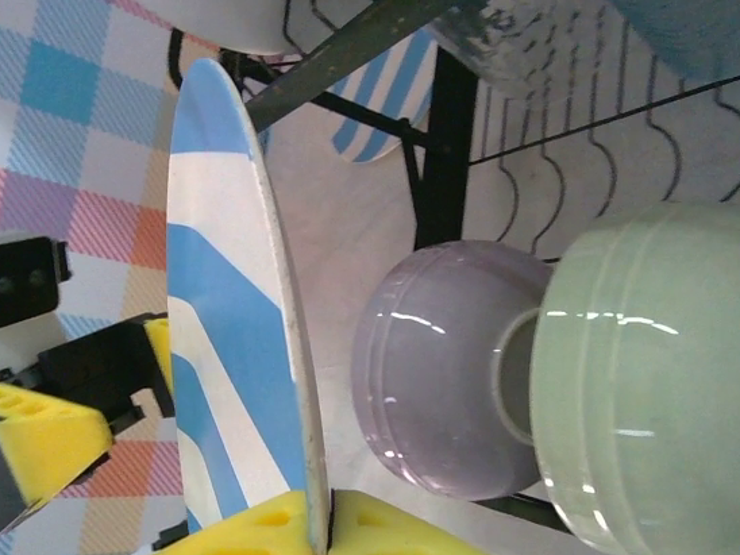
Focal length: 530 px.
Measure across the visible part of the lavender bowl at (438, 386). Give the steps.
Physical size ≈ 13.7 cm
Edge pixels: (441, 492), (456, 242)
Apparent size = √((456 − 441)² + (492 − 242)²) = 250 px
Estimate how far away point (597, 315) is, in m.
0.185
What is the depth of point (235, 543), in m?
0.072
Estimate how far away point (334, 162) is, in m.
0.653
